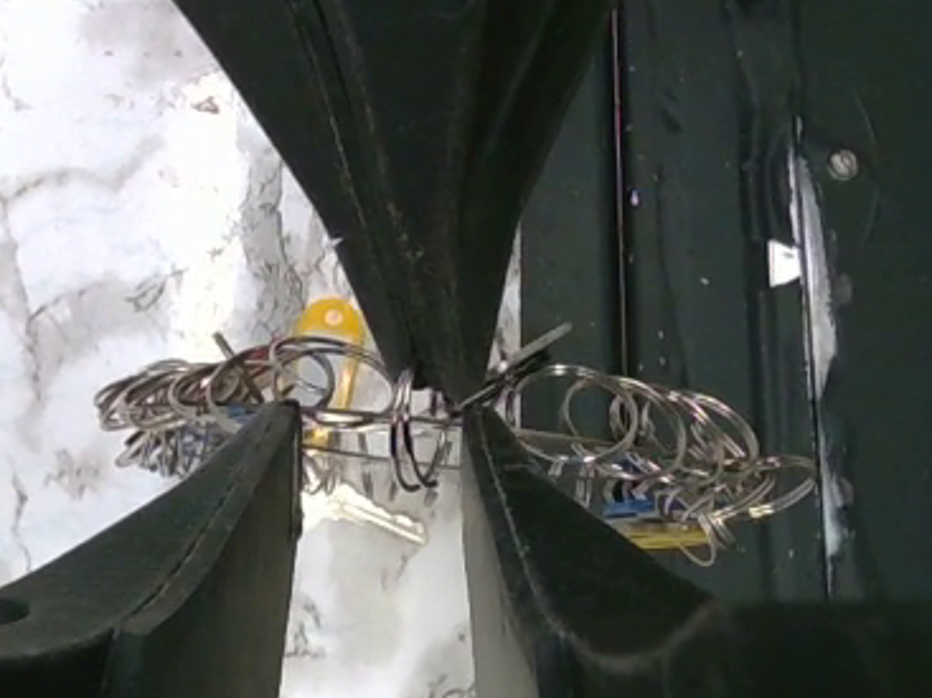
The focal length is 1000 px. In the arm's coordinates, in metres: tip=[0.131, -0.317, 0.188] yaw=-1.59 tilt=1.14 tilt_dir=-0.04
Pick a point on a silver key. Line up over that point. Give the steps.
Silver key: at (339, 503)
Spot straight below the gripper: (379, 501)
Offset right in the image ≈ -0.012 m
Offset up in the image ≈ -0.001 m
Image right, in the arm's axes = (cos(yaw), sin(yaw)) = (cos(-1.59), sin(-1.59)) = (-0.019, -1.000)
Image up, in the arm's axes = (-sin(yaw), cos(yaw)) = (1.000, -0.019)
Move = offset right × image right + offset up × image up = -0.012 × (-0.019, -1.000) + (-0.001) × (1.000, -0.019) = (-0.001, 0.012) m
Target = tip + move = (0.131, -0.317) + (-0.001, 0.012) = (0.130, -0.305) m
Distance to move = √((-0.001)² + 0.012²) = 0.012 m
Lined up before moving (within 0.02 m)? 0.012 < 0.02, so yes
